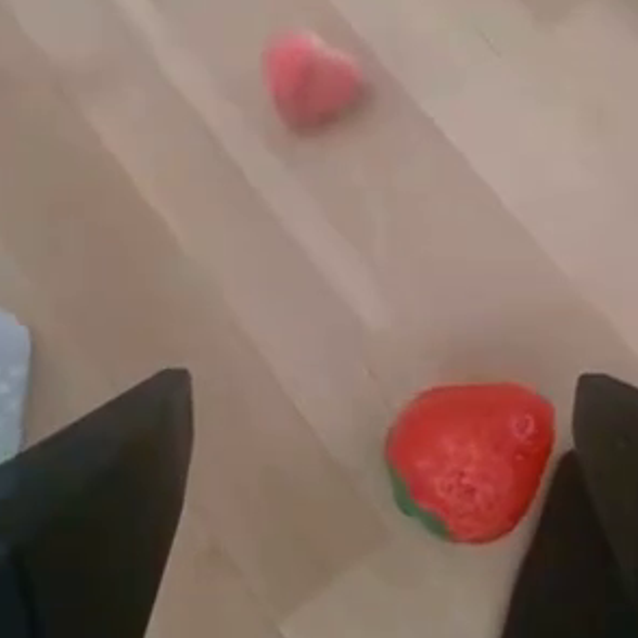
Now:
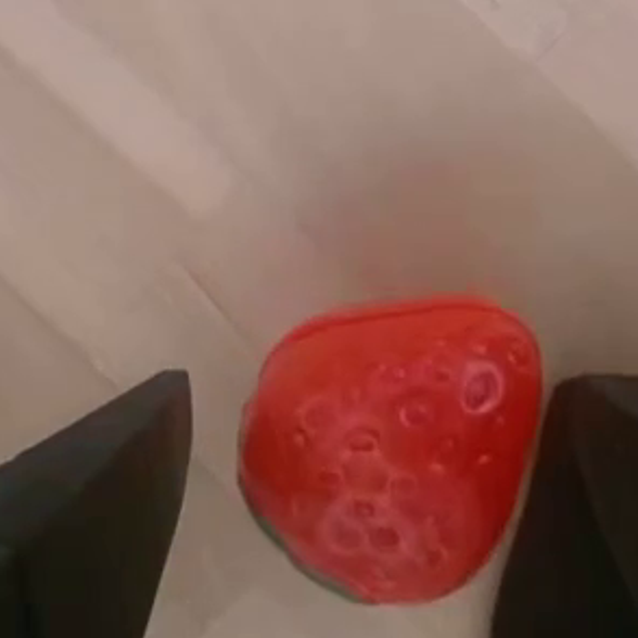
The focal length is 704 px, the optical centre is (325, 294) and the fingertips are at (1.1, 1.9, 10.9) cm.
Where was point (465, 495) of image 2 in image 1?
[509, 475]
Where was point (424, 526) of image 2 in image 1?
[487, 487]
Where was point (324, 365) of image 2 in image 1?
[442, 406]
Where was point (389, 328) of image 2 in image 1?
[475, 393]
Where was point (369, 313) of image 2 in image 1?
[465, 385]
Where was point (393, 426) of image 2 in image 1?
[476, 437]
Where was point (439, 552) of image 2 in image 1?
[494, 503]
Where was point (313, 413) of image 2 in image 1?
[439, 422]
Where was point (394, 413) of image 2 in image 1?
[476, 431]
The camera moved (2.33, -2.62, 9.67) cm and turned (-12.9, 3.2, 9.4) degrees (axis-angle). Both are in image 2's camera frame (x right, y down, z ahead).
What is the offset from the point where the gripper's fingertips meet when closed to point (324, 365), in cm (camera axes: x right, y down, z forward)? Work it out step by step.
Match in image 1: (442, 406)
Lens distortion: small
With the camera's turn undone = (442, 406) rotated by (12.9, -3.2, -9.4) degrees = (405, 230)
Parallax in y = 230 - 365 = -135 px
Pixels from centre = 230 - 294 = -64 px
Depth = (focal length * move down - pixels from centre * move ahead) / parallax = (704 * (-2.62) - (-64) * 9.67) / (-135) = (-1844.48 - (-618.88)) / (-135) = -1225.6 / (-135) = 9.1 cm
Right of the camera = (x - centre x) * depth / focal length = (324 - 325) * 9.1 / 704 = 0.0 cm
Down from the camera = (y - centre y) * depth / focal length = (365 - 294) * 9.1 / 704 = 0.9 cm
From the fingertips = (right, down, depth) - fingertips = (0.0, 0.9, 9.1) - (1.1, 1.9, 10.9) = (-1.1, -1.0, -1.8) cm
Between the fingers? maybe
